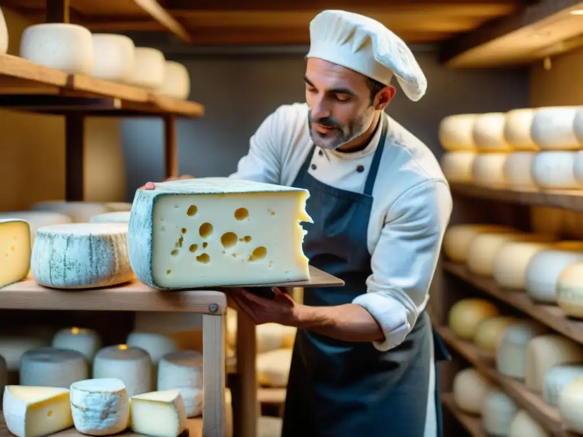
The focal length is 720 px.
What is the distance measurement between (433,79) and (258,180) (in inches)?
76.5

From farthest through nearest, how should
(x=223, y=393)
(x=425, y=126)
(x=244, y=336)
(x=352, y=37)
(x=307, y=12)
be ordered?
(x=425, y=126), (x=307, y=12), (x=244, y=336), (x=352, y=37), (x=223, y=393)

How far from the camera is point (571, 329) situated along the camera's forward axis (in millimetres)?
2252

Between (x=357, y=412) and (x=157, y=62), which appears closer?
(x=357, y=412)

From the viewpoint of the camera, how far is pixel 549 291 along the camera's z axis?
2.50 meters

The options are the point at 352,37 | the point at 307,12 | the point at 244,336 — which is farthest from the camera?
the point at 307,12

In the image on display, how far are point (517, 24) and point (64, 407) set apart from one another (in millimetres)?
2097

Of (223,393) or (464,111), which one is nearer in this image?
(223,393)

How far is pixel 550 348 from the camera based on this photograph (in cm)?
254

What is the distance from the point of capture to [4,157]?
8.19 feet

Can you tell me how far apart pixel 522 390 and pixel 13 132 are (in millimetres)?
2076

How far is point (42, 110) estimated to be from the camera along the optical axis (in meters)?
2.46

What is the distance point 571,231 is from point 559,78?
715 mm

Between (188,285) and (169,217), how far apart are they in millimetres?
126

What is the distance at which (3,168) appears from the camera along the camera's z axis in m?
2.48

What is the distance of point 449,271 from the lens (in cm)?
360

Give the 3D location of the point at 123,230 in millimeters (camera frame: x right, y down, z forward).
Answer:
(-323, 22, 1390)

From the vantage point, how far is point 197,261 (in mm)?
1311

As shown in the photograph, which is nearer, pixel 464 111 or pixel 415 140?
pixel 415 140

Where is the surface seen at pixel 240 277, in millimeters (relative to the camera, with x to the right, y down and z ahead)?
(-94, 109, 1334)

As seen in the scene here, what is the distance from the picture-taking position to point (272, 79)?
3688mm

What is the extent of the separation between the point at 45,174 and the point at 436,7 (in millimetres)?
1667

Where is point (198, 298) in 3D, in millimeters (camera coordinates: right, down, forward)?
(-165, 142, 1285)
